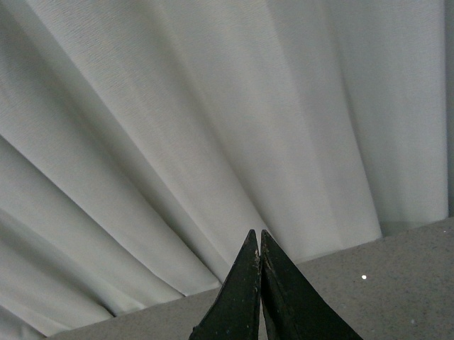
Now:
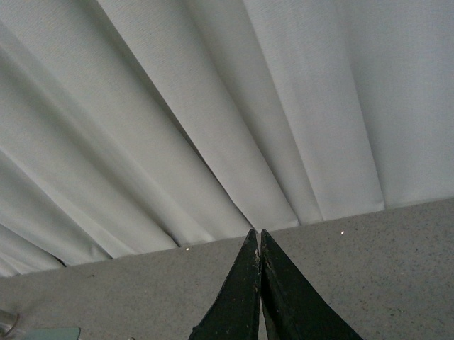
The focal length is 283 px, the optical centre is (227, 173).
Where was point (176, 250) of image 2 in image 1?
[111, 321]
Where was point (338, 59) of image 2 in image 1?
[212, 161]
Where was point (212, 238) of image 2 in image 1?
[143, 305]
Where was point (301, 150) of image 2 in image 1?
[201, 228]
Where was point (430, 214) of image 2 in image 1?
[322, 269]
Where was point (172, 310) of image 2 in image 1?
out of view
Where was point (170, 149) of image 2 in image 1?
[87, 234]
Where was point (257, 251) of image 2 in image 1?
on the gripper
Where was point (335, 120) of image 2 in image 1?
[223, 204]
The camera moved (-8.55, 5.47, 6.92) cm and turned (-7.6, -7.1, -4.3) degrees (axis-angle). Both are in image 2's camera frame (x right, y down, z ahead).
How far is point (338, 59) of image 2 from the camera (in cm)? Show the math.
In image 1: (212, 161)
Lens distortion: small
With the camera's turn undone = (212, 161) rotated by (7.6, 7.1, 4.3) degrees = (250, 123)
Shift in x = 250 - 338 = -88 px
Pixels from centre = 250 - 227 = 23 px
Depth = (focal length * move right - pixels from centre * move ahead) / shift = (283 * (-8.55) - 23 * 6.92) / (-88) = (-2419.65 - 159.16) / (-88) = -2578.81 / (-88) = 29.3 cm
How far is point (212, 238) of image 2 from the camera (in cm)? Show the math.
In image 1: (143, 305)
Lens distortion: small
With the camera's turn undone = (143, 305) rotated by (7.6, 7.1, 4.3) degrees = (176, 254)
Shift in x = 176 - 212 = -36 px
Pixels from centre = 176 - 227 = -51 px
Depth = (focal length * move right - pixels from centre * move ahead) / shift = (283 * (-8.55) - (-51) * 6.92) / (-36) = (-2419.65 - (-352.92)) / (-36) = -2066.73 / (-36) = 57.4 cm
